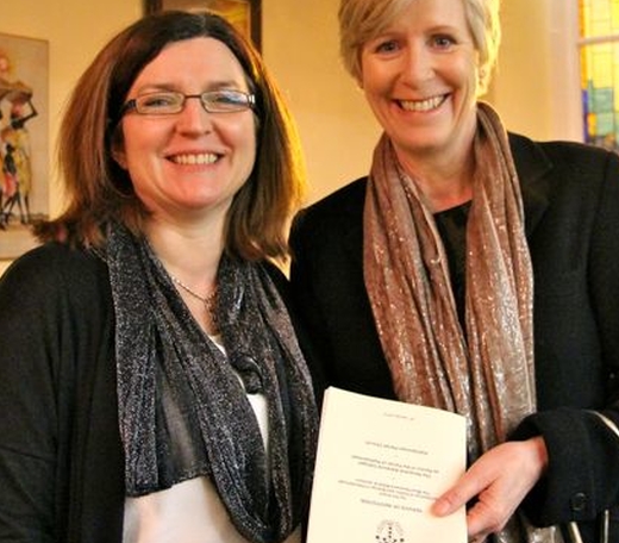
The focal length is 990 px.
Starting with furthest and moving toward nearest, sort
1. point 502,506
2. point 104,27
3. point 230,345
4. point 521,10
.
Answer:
point 521,10 → point 104,27 → point 230,345 → point 502,506

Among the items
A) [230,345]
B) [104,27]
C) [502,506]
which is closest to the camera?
[502,506]

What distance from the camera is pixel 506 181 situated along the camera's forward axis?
1.56 m

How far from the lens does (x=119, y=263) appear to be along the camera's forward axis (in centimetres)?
144

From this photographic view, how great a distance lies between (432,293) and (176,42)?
21.8 inches

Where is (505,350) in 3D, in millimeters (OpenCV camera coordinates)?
(289, 117, 1456)

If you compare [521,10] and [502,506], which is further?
[521,10]

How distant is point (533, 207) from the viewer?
1.55 metres

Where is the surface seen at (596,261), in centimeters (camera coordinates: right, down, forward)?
(43, -2, 148)

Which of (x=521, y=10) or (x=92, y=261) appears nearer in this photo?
(x=92, y=261)

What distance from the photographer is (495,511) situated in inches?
49.9

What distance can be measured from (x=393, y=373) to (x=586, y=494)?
1.14 feet

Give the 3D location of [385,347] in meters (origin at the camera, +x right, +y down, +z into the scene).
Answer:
(0.12, 0.12, 1.55)

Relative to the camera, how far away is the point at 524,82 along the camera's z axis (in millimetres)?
5311

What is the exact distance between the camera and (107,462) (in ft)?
4.37

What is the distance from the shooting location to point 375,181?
1.69 m

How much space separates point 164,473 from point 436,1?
0.82m

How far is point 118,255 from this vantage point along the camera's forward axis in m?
1.45

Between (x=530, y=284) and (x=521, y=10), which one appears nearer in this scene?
(x=530, y=284)

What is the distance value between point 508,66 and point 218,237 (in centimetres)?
394

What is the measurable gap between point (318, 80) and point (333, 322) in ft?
10.3

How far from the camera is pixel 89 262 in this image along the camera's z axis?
142 cm

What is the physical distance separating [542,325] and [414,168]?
0.35 metres
